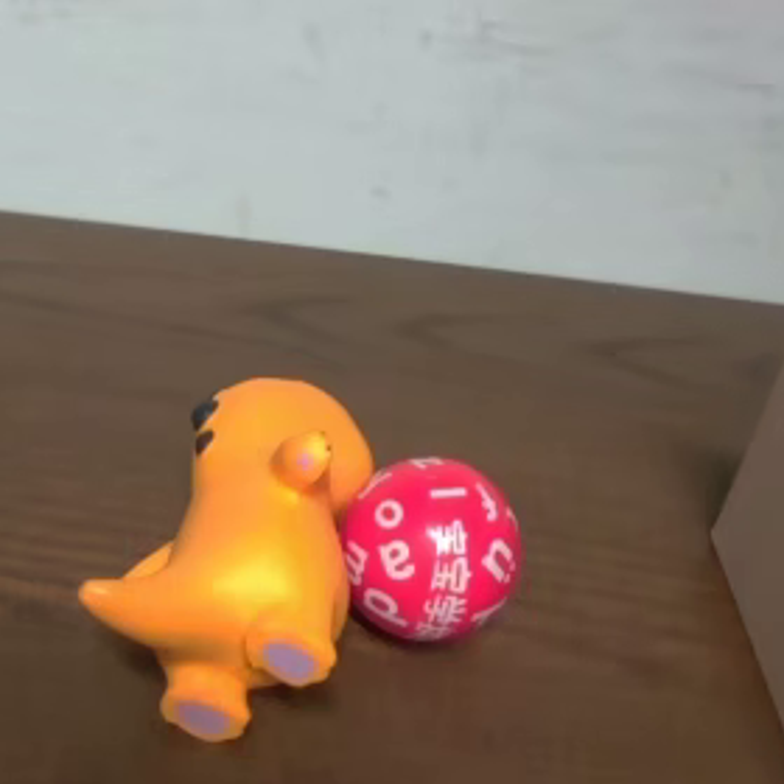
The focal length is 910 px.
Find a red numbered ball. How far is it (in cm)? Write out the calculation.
Location: (432, 533)
Opposite edges: (415, 459), (448, 635)
Size in pixels = √((448 - 415)² + (635 - 459)²) = 179 px
True size ≈ 5.9 cm
Distance = focal length × true size / size in pixels = 910 × 5.9 / 179 = 30.0 cm
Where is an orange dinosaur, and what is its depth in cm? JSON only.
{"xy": [231, 600], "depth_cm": 25.3}
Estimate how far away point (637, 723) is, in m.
0.307
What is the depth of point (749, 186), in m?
0.581
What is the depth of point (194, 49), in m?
0.544
